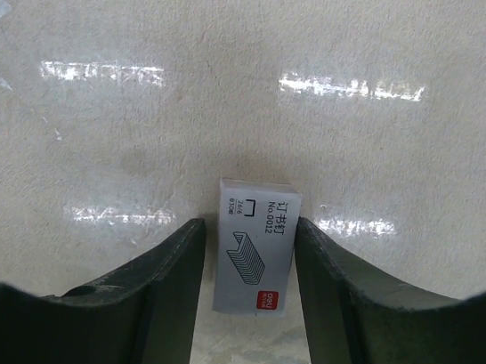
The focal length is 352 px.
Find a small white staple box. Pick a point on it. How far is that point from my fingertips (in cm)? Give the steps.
Where the fingertips would meet: pixel (247, 225), depth ≈ 14.9 cm
Small white staple box: pixel (255, 245), depth ≈ 13.6 cm
Ahead = object depth - fingertip depth = 13.6 - 14.9 = -1.3 cm
Right of the fingertips ≈ 0.3 cm
Down from the fingertips ≈ 0.6 cm
Straight-line distance = √(ahead² + right² + down²) = √((-1.3)² + 0.3² + 0.6²) = 1.5 cm
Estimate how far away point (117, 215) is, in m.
0.149
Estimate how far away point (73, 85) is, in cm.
13.5
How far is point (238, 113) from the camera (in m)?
0.140
